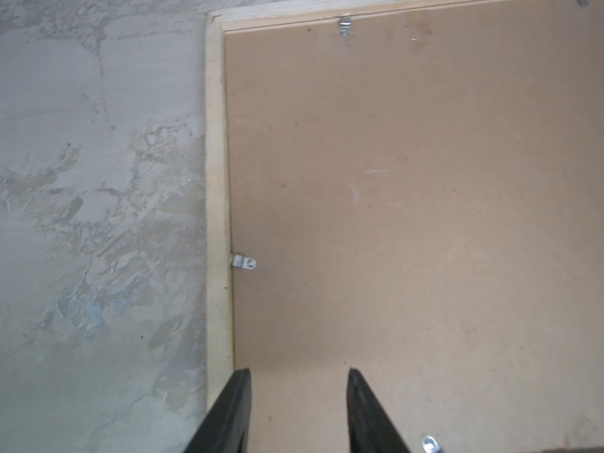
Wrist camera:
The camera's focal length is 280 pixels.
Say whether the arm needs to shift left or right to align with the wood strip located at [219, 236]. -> left
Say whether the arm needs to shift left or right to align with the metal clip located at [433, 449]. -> right
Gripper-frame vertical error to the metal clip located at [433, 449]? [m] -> 0.096 m down
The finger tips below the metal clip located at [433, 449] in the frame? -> no
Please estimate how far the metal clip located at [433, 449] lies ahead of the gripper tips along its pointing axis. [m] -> 0.029 m
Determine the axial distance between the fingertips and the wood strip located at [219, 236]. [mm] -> 119 mm
